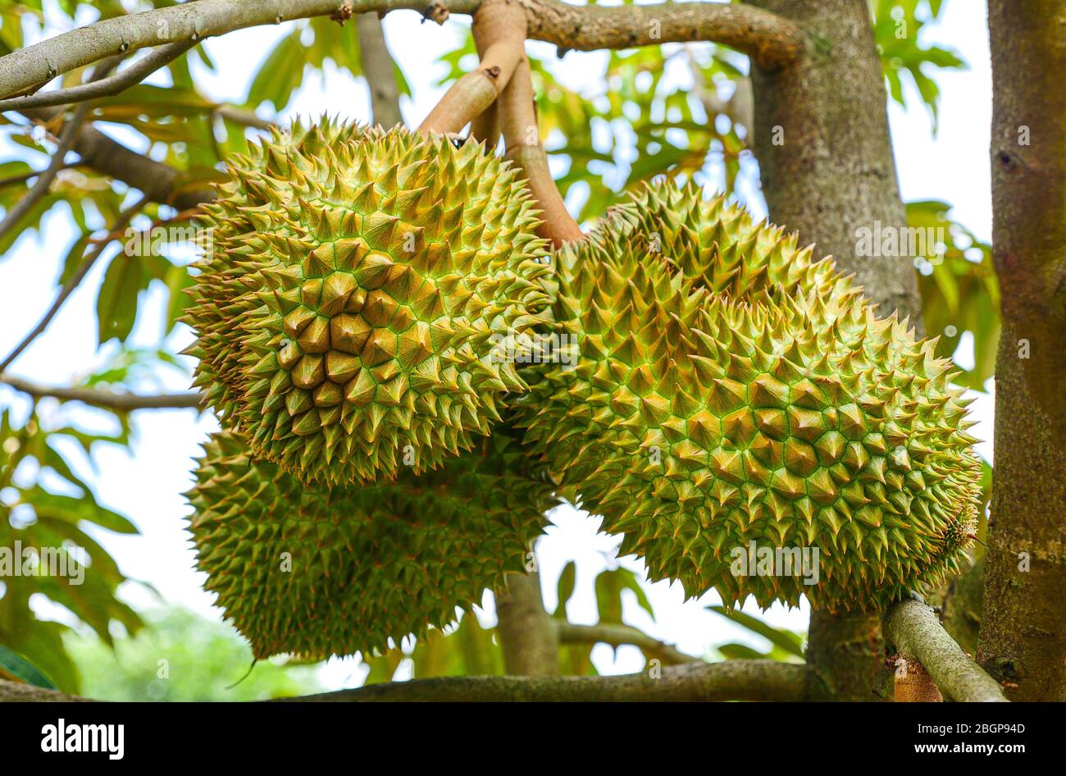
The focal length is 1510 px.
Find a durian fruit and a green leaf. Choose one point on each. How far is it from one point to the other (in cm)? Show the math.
Durian fruit: at (747, 412), depth: about 74.9 cm
Green leaf: at (75, 509), depth: about 106.9 cm
Difference across the image: about 43.6 cm
Depth difference = 106.9 - 74.9 = 32.0 cm
Straight-line distance = sqrt(difference across the image^2 + depth difference^2) = sqrt(43.6^2 + 32.0^2) = 54.1 cm
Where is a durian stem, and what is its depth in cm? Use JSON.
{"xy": [533, 156], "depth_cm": 86.8}
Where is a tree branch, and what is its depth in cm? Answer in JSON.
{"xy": [603, 686], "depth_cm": 87.1}
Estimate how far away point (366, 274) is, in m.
0.737
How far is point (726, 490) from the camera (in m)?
0.743
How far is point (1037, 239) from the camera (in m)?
0.718
